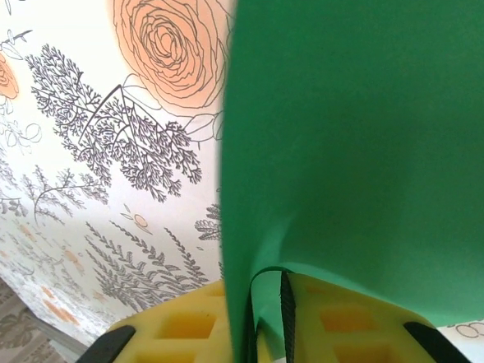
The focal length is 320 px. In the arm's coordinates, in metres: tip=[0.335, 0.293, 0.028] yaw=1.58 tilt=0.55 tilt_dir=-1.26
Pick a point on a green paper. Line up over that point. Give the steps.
Green paper: at (373, 171)
Going straight down, the gripper lands at: (271, 281)
Gap right in the image ≈ 0.020 m
Gap up in the image ≈ 0.040 m
Image right, in the arm's axes = (cos(yaw), sin(yaw)) = (cos(1.58), sin(1.58)) = (-0.009, 1.000)
Image up, in the arm's axes = (-sin(yaw), cos(yaw)) = (-1.000, -0.009)
Move = gap right × image right + gap up × image up = 0.020 × (-0.009, 1.000) + 0.040 × (-1.000, -0.009) = (-0.040, 0.020) m
Target = tip + move = (0.335, 0.293) + (-0.040, 0.020) = (0.295, 0.313) m
Distance to move = √((-0.040)² + 0.020²) = 0.045 m
Lined up before the move (within 0.02 m)? 0.045 ≥ 0.02, so no
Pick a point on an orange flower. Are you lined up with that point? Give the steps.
Orange flower: at (171, 23)
Going straight down, the gripper lands at: (271, 281)
Gap right in the image ≈ -0.035 m
Gap up in the image ≈ 0.066 m
Image right, in the arm's axes = (cos(yaw), sin(yaw)) = (cos(1.58), sin(1.58)) = (-0.009, 1.000)
Image up, in the arm's axes = (-sin(yaw), cos(yaw)) = (-1.000, -0.009)
Move = gap right × image right + gap up × image up = -0.035 × (-0.009, 1.000) + 0.066 × (-1.000, -0.009) = (-0.066, -0.036) m
Target = tip + move = (0.335, 0.293) + (-0.066, -0.036) = (0.269, 0.257) m
Distance to move = √((-0.066)² + (-0.036)²) = 0.075 m
Lined up (within 0.02 m)? 0.075 ≥ 0.02, so no
